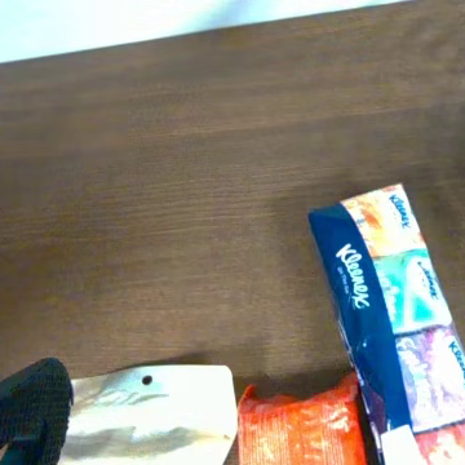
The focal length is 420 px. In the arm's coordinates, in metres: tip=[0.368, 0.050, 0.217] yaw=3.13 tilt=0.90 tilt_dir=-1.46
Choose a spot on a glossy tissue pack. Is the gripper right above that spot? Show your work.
Glossy tissue pack: pixel (429, 412)
Going straight down, the gripper lands at: (337, 413)
Offset right in the picture ~ 0.054 m
Offset up in the picture ~ 0.000 m
Picture right, in the arm's axes = (cos(yaw), sin(yaw)) = (cos(3.13), sin(3.13)) = (-1.000, 0.012)
Picture up, in the arm's axes = (-sin(yaw), cos(yaw)) = (-0.012, -1.000)
Move = offset right * picture right + offset up * picture up = 0.054 * (-1.000, 0.012) + 0.000 * (-0.012, -1.000) = (-0.054, 0.001) m
Target = tip + move = (0.368, 0.050) + (-0.054, 0.001) = (0.314, 0.051) m
Length of the move = sqrt((-0.054)**2 + 0.001**2) = 0.054 m
Lined up (within 0.02 m)? 0.054 >= 0.02, so no
